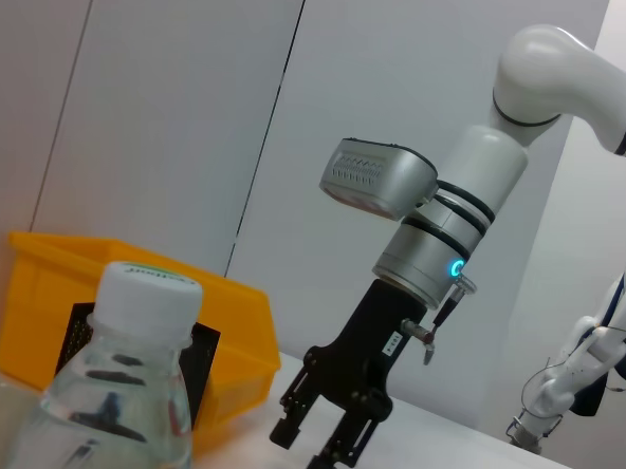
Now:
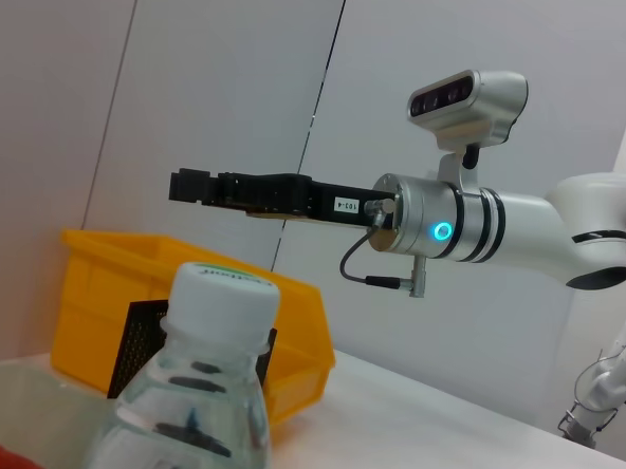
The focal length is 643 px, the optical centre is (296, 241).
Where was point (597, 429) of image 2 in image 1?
[544, 435]
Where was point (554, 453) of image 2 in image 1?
[492, 455]
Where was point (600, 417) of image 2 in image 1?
[546, 423]
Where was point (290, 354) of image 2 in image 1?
[237, 357]
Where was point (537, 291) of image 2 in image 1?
[480, 298]
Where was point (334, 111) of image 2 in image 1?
[289, 120]
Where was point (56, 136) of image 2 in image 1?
[4, 138]
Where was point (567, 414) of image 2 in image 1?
[514, 420]
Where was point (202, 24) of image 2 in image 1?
[156, 31]
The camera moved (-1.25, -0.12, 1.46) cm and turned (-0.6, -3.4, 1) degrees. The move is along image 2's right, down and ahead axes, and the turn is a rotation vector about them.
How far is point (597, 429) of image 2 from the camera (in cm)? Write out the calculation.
Match in image 1: (544, 435)
Lens distortion: small
Corrected for the turn = (544, 435) rotated by (0.6, 3.4, -1) degrees = (591, 428)
Shift in x = 591 - 597 = -6 px, too small to triangulate
Depth by eye ≈ 196.0 cm
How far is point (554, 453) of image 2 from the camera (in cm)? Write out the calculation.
Match in image 1: (492, 455)
Lens distortion: small
Corrected for the turn = (492, 455) rotated by (0.6, 3.4, -1) degrees = (538, 448)
Shift in x = 538 - 554 = -16 px
Pixels from centre = 538 - 296 = 242 px
Depth = (focal length × move right - pixels from centre × move ahead) / shift = (643 × (-1.25) - 242 × 1.46) / (-16) = (-803.75 - 353.32) / (-16) = -1157.07 / (-16) = 72.3 cm
